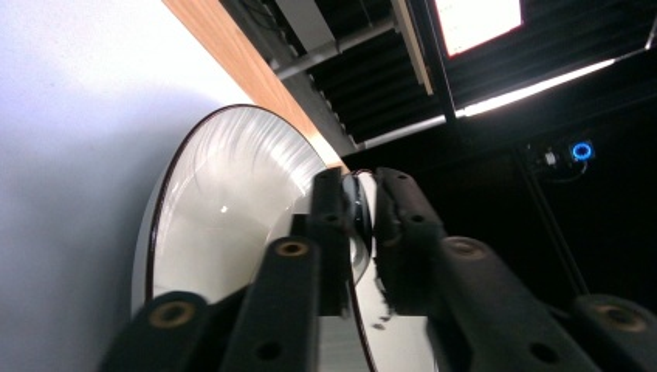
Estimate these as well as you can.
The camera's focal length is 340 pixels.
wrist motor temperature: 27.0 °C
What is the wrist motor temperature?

The wrist motor temperature is 27.0 °C.

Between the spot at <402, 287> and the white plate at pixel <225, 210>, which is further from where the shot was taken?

That's the white plate at pixel <225, 210>.

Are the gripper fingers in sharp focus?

No, they look blurry.

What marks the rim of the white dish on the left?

A thin dark line runs around its rim.

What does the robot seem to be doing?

It seems to be reaching for or handling white dishes on a table.

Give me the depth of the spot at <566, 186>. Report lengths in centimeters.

Roughly 128.4 cm.

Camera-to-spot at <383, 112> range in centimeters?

About 254.1 cm.

